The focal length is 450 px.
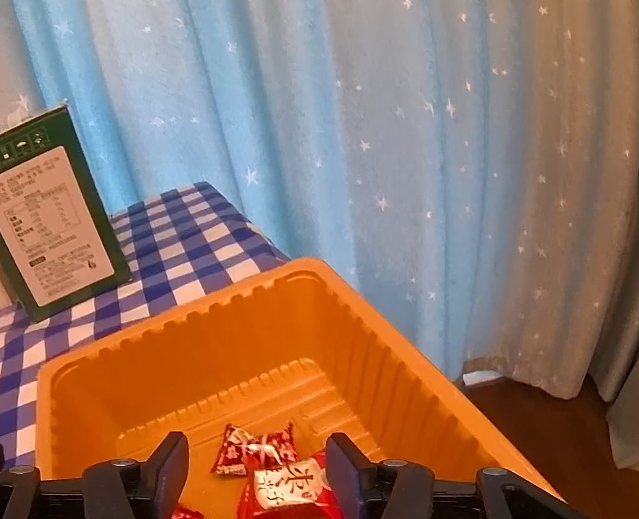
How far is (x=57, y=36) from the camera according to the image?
2.011 feet

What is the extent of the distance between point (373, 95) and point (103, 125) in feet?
1.463

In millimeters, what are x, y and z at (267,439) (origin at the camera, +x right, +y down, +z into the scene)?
(-29, 105, 253)

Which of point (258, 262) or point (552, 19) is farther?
point (552, 19)

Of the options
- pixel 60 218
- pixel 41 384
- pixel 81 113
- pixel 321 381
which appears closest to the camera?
pixel 41 384

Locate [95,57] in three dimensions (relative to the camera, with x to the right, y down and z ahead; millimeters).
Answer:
(-350, -350, 642)

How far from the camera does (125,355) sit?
0.279 m

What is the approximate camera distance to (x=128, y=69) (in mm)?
610

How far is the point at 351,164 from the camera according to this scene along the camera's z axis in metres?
0.793

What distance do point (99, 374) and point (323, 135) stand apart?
58.6 cm

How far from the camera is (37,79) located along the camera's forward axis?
22.66 inches

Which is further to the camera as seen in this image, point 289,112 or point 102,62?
point 289,112

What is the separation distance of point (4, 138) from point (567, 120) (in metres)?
0.955

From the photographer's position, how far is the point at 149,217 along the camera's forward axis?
61.9cm

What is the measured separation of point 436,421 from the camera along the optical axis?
0.675 feet

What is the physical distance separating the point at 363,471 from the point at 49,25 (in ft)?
2.650

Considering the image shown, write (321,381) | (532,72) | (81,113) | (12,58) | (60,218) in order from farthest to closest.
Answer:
1. (532,72)
2. (81,113)
3. (12,58)
4. (60,218)
5. (321,381)

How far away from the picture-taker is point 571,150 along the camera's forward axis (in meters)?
0.854

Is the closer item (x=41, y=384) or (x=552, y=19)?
(x=41, y=384)

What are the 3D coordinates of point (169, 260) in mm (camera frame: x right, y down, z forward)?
(-165, -1, 491)

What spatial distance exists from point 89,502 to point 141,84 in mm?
681

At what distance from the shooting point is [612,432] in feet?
3.266

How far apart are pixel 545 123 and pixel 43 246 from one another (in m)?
0.909
